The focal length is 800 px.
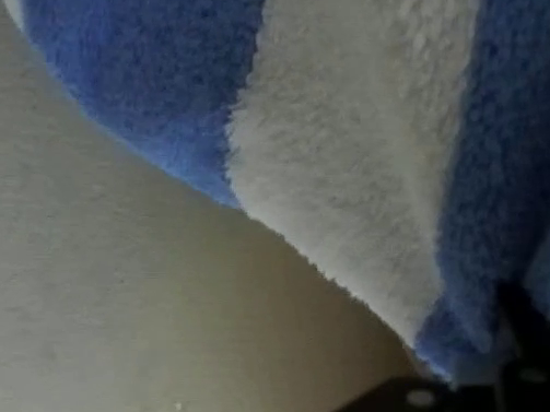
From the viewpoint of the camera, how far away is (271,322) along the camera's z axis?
1078mm

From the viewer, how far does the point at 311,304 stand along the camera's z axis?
120.0 cm

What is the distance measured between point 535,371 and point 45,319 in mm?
645

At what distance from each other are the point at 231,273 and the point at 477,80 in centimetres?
87.5

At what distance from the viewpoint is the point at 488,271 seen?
0.147 m

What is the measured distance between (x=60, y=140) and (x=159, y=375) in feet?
0.826

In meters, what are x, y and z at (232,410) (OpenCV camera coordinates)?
(-0.048, 0.239, 0.943)

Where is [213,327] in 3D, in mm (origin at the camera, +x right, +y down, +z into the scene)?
(-69, 142, 948)

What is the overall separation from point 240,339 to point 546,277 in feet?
2.858

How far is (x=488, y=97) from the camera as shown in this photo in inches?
5.58

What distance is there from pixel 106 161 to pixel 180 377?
238 millimetres

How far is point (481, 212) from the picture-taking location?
0.146 meters

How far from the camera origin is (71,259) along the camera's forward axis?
0.765m

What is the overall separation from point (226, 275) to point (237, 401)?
0.500 ft

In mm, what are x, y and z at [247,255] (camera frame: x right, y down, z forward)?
(-33, 64, 1057)

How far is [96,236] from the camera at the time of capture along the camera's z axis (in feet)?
2.633

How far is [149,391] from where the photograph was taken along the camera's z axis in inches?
32.28

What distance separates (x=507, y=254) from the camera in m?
0.145
